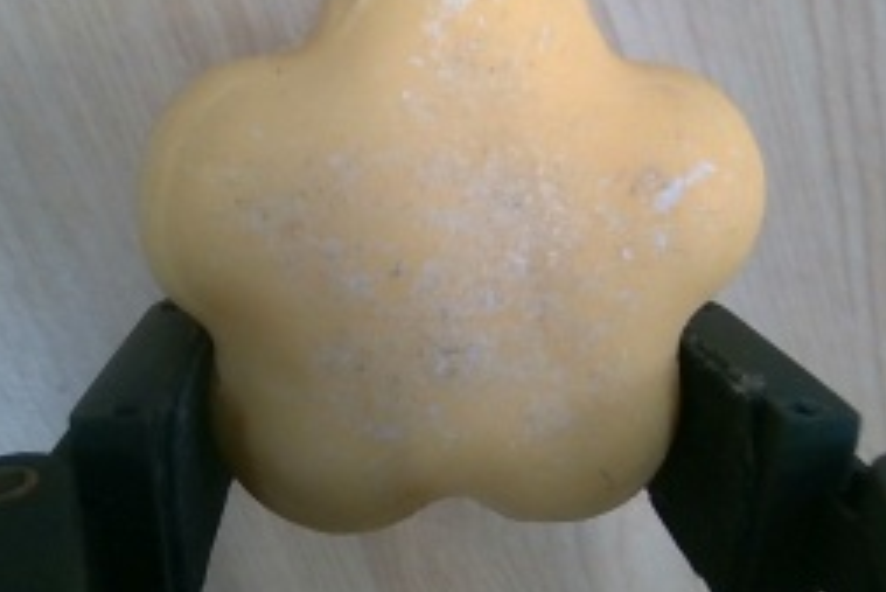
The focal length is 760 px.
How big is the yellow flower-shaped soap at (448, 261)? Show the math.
Actual size ≈ 6.3 cm
Endpoints: (221, 437), (693, 73)
Size in pixels = sqrt((693 - 221)^2 + (437 - 73)^2) = 596 px
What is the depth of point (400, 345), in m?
0.075
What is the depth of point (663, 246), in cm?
7.6
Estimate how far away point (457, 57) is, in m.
0.069
